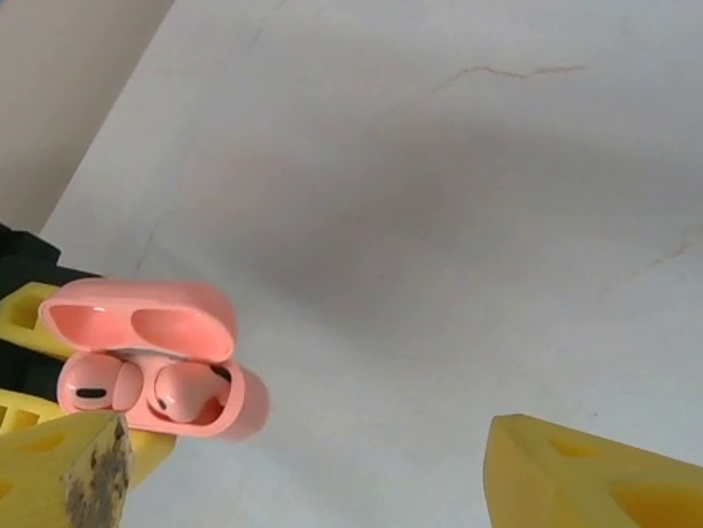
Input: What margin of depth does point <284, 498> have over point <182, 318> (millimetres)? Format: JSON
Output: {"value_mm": 181}
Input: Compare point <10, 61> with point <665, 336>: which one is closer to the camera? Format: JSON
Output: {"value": "point <665, 336>"}
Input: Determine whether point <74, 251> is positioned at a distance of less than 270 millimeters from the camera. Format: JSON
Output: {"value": false}
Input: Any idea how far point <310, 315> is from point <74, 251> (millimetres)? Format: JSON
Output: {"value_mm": 316}
